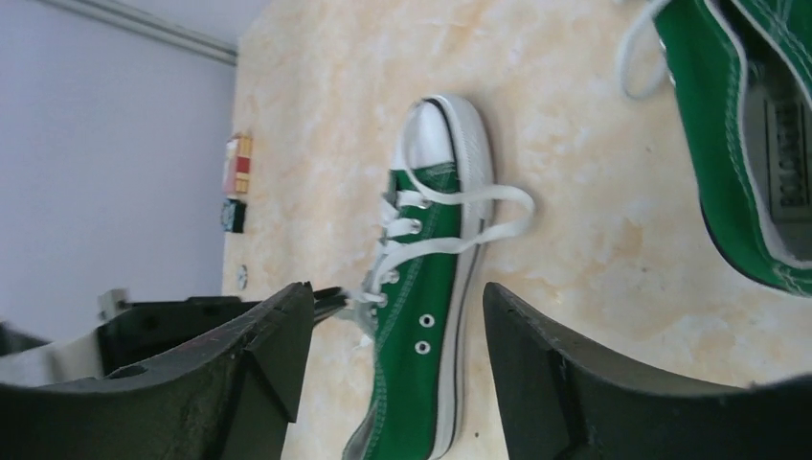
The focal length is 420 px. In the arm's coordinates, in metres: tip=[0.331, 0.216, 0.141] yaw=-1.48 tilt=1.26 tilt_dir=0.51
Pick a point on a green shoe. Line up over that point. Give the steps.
Green shoe: at (736, 42)
Where the gripper would land: (581, 297)
Error right in the picture ≈ 0.094 m
Error up in the picture ≈ 0.077 m
Picture right, in the arm's axes = (cos(yaw), sin(yaw)) = (cos(-1.48), sin(-1.48)) = (0.091, -0.996)
Picture up, in the arm's axes = (-sin(yaw), cos(yaw)) = (0.996, 0.091)
Move = error right · picture right + error up · picture up = 0.094 · (0.091, -0.996) + 0.077 · (0.996, 0.091) = (0.085, -0.087) m
Goal = tip + move = (0.331, 0.216) + (0.085, -0.087) = (0.416, 0.129) m
Distance to move = √(0.085² + (-0.087)²) = 0.122 m
Lined up already (within 0.02 m)? 0.122 ≥ 0.02, so no
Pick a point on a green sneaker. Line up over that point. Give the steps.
Green sneaker: at (440, 194)
Where the gripper would land: (581, 297)
Error right in the picture ≈ -0.062 m
Error up in the picture ≈ 0.065 m
Picture right, in the arm's axes = (cos(yaw), sin(yaw)) = (cos(-1.48), sin(-1.48)) = (0.091, -0.996)
Picture up, in the arm's axes = (-sin(yaw), cos(yaw)) = (0.996, 0.091)
Move = error right · picture right + error up · picture up = -0.062 · (0.091, -0.996) + 0.065 · (0.996, 0.091) = (0.059, 0.068) m
Goal = tip + move = (0.331, 0.216) + (0.059, 0.068) = (0.390, 0.284) m
Distance to move = √(0.059² + 0.068²) = 0.090 m
Lined up already (within 0.02 m)? 0.090 ≥ 0.02, so no
